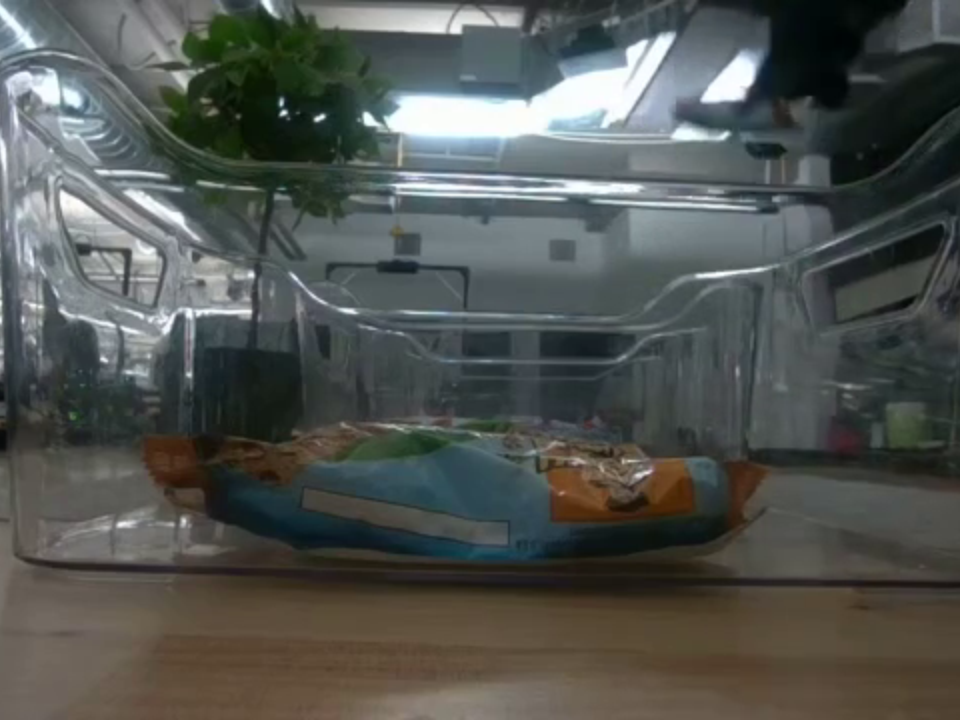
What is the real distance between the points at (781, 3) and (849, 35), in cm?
6.9
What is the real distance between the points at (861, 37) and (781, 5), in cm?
7.6
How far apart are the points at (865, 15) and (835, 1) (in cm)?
8.1
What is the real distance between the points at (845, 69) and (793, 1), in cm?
8.0
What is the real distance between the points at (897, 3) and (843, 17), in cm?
8.9
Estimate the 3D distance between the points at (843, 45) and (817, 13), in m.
0.061
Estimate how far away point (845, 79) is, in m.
0.574
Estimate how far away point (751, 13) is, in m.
0.587
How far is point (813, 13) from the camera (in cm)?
49.7
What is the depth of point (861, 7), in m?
0.506
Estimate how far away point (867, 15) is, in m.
0.509
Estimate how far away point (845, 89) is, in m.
0.573
